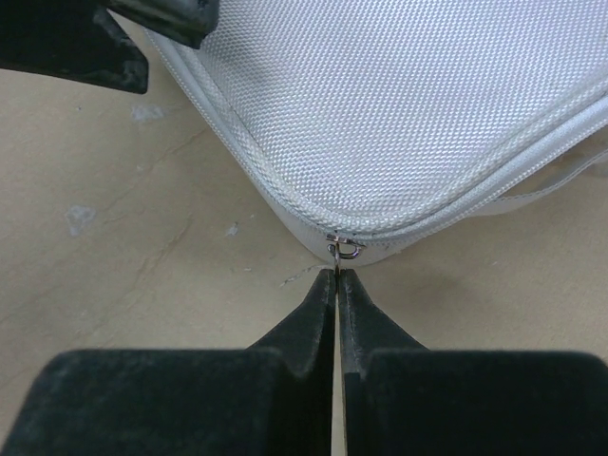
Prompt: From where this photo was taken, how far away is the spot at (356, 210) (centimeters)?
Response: 12.1

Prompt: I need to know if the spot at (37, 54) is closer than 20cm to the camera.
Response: Yes

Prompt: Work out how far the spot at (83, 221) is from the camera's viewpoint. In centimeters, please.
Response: 23.5

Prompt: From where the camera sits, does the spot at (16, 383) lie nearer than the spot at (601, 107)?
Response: No

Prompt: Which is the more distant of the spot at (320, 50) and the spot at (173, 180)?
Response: spot at (173, 180)

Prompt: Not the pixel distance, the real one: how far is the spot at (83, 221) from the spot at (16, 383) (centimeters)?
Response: 8.7

